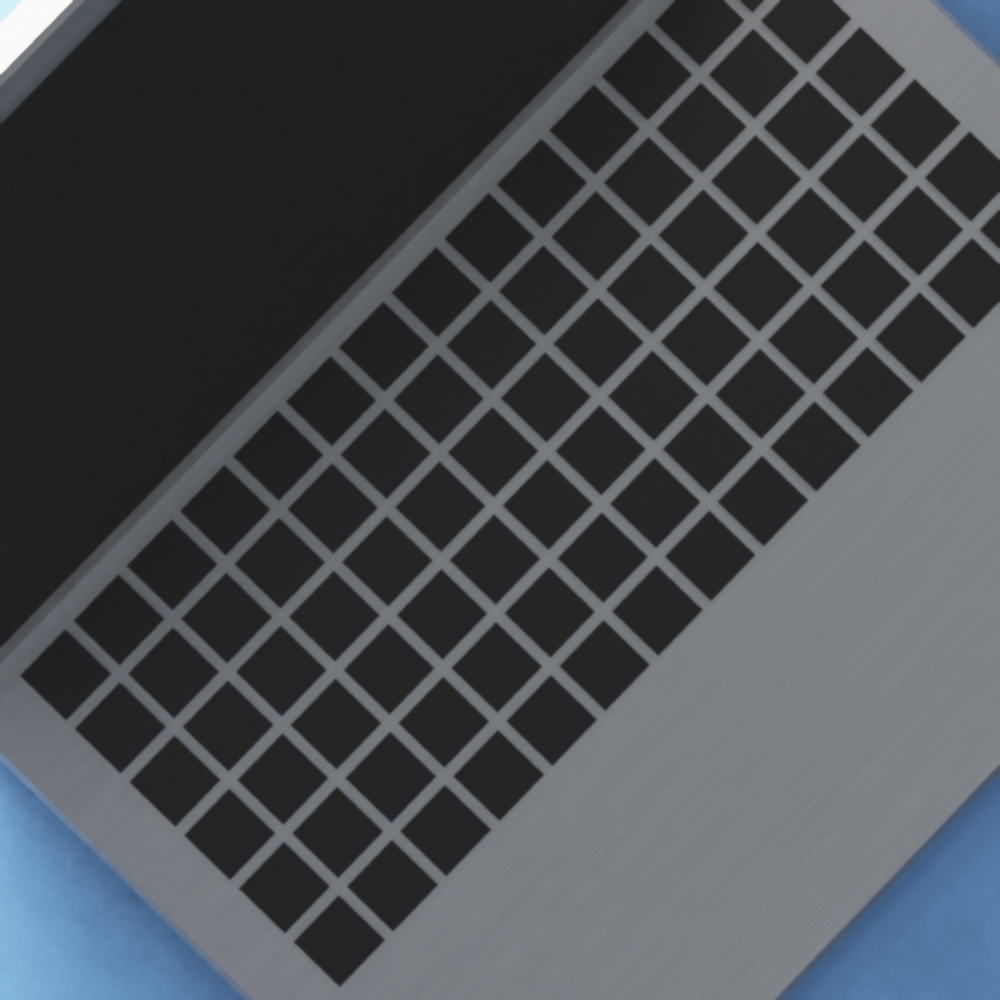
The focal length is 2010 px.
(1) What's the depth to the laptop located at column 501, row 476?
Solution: 502 millimeters
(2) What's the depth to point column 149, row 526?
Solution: 502 millimeters
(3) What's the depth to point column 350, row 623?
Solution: 501 millimeters
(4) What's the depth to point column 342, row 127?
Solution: 429 millimeters
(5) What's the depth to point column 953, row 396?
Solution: 503 millimeters
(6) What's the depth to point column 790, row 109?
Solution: 504 millimeters
